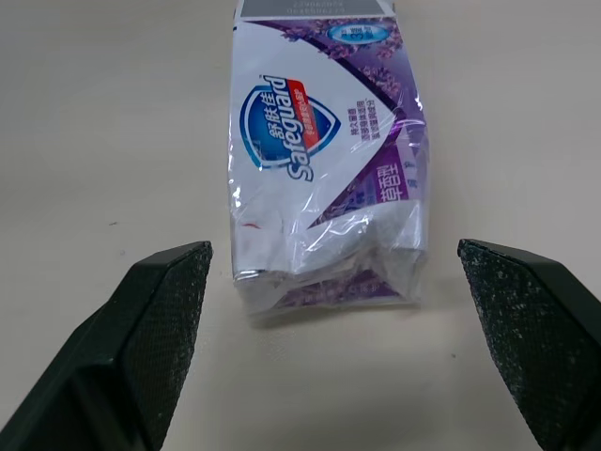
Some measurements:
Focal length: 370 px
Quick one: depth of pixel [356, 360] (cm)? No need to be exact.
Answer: 11
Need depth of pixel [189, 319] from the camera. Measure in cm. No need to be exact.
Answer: 9
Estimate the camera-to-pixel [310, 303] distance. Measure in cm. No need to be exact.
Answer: 11
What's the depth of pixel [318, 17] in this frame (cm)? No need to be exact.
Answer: 12
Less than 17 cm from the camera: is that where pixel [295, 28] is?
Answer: yes
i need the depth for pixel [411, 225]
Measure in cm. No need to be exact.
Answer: 9
